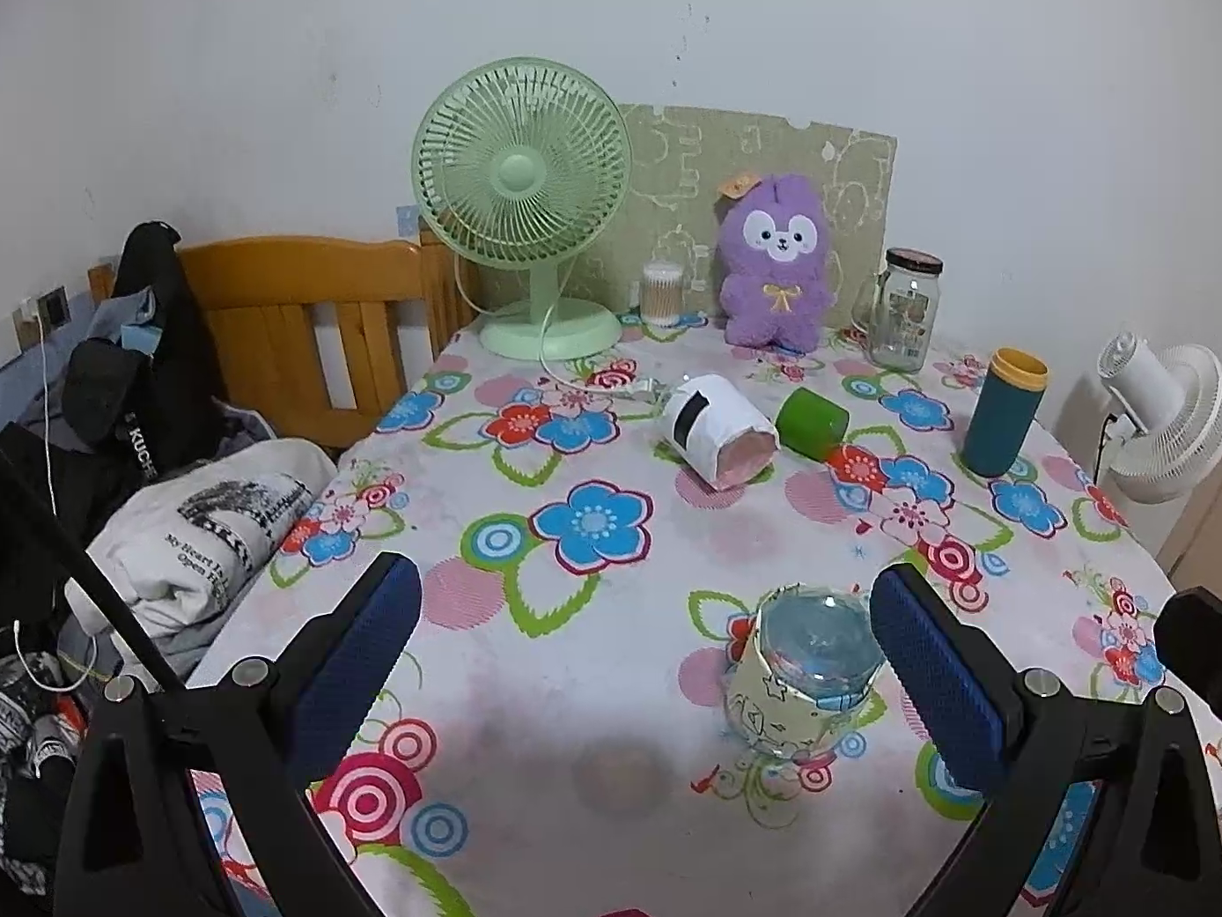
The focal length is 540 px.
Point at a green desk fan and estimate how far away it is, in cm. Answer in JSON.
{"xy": [521, 156], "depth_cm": 45.3}
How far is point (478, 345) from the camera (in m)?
0.631
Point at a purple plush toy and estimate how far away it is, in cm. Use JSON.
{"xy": [776, 295], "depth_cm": 61.7}
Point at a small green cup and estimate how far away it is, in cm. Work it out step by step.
Position in the image: (810, 422)
Edge pixels: (780, 409), (841, 442)
Size in pixels = √((841 - 780)² + (442 - 409)²) = 69 px
True size ≈ 5.8 cm
Distance from the camera = focal length × true size / size in pixels = 540 × 5.8 / 69 = 45.4 cm
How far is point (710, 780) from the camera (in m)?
0.206
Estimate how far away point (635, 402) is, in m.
0.521
